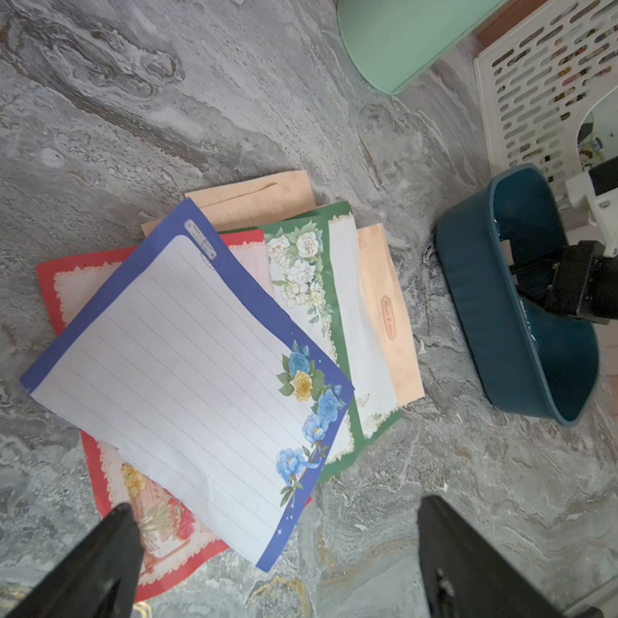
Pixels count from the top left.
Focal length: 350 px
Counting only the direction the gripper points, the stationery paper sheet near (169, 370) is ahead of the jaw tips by ten centimetres.
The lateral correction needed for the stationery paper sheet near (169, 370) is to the left.
